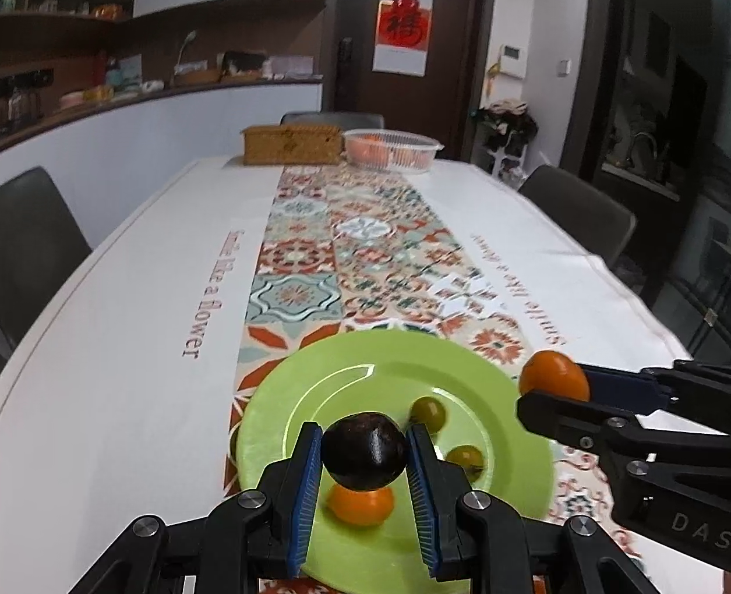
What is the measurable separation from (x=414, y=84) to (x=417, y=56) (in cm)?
20.1

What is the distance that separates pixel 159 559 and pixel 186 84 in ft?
6.896

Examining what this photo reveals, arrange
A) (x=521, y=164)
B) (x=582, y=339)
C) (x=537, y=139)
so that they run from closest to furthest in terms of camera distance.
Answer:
(x=582, y=339) < (x=537, y=139) < (x=521, y=164)

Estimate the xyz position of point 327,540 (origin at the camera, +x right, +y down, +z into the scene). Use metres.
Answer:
(-0.021, 0.133, 0.163)

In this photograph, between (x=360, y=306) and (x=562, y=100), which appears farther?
(x=562, y=100)

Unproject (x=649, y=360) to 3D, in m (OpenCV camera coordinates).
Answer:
(0.361, 0.067, 0.345)

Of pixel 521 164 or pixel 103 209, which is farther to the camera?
pixel 521 164

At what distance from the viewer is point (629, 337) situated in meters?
0.382

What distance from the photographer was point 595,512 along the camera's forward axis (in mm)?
188

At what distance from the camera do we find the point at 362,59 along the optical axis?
187.1cm

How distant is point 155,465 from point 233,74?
1962mm

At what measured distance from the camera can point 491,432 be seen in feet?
0.792

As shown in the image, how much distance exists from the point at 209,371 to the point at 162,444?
0.079 metres

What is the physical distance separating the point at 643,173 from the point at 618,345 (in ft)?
9.396

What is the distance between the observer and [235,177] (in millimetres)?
768

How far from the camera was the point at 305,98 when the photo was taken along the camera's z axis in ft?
5.223

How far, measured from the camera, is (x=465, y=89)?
6.561 feet

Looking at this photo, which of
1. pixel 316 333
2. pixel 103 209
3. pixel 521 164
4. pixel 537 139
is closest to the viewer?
pixel 316 333

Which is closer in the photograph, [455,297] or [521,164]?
[455,297]

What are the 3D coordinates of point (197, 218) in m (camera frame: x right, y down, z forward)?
(-0.283, -0.141, 0.554)

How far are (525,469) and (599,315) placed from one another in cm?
31.1

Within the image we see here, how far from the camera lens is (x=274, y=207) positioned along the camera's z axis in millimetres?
606

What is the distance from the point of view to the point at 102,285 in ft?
1.241
